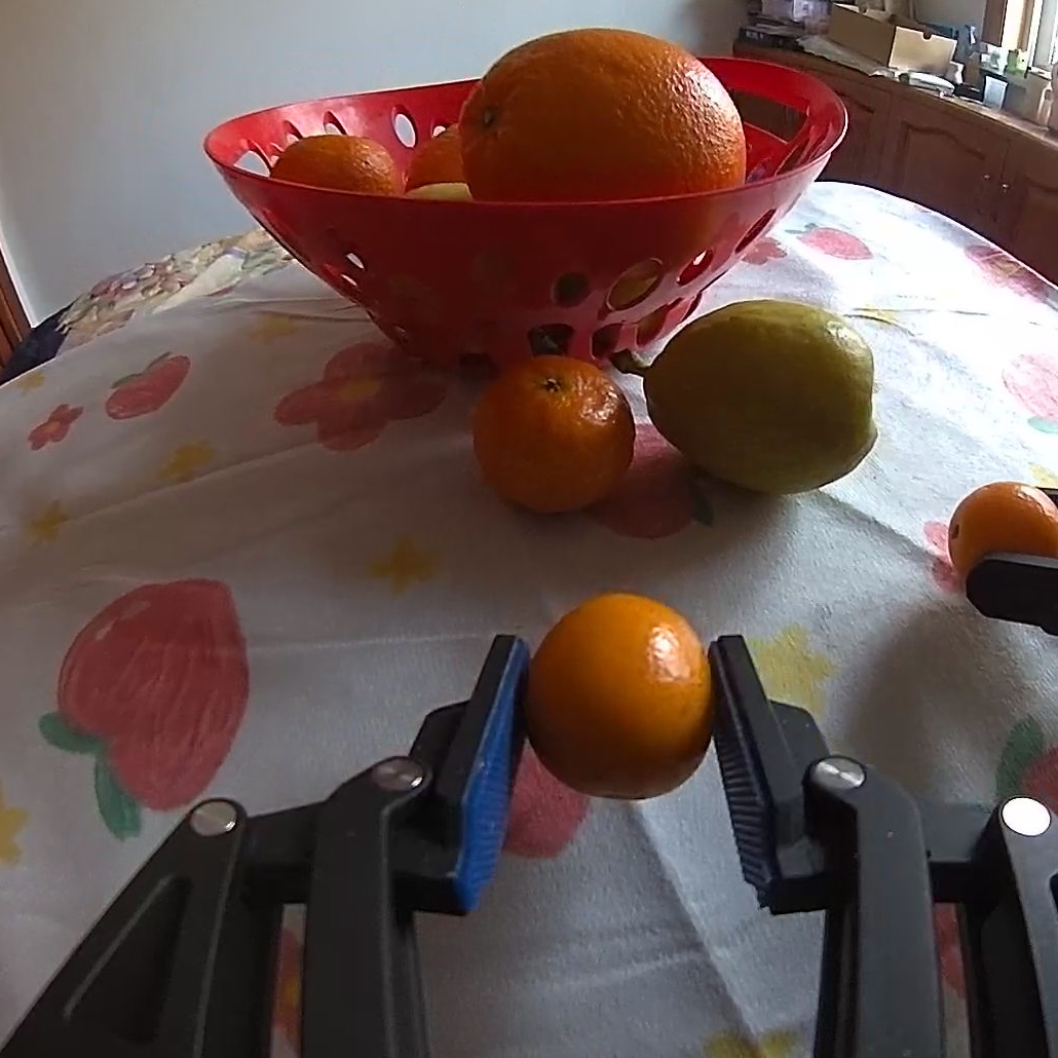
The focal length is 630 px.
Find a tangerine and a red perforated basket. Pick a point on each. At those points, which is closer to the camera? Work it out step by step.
Tangerine: at (619, 693), depth ≈ 9.7 cm
Red perforated basket: at (500, 281), depth ≈ 16.2 cm
Compare the depths: 9.7 < 16.2
Answer: tangerine
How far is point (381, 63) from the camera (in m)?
1.434
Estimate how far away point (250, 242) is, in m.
0.984
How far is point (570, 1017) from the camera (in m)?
0.092
